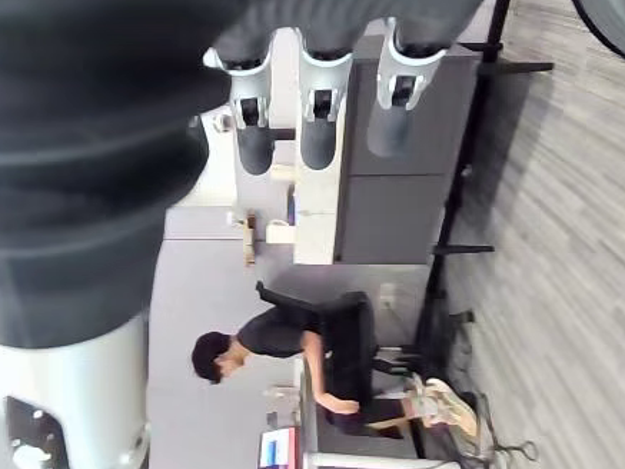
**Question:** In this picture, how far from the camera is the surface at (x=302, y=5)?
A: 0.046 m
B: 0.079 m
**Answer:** B: 0.079 m

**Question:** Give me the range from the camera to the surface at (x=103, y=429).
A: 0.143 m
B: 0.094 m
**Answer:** B: 0.094 m

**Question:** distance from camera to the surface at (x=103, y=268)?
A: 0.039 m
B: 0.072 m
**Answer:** B: 0.072 m

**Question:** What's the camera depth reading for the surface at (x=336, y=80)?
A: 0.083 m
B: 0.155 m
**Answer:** B: 0.155 m

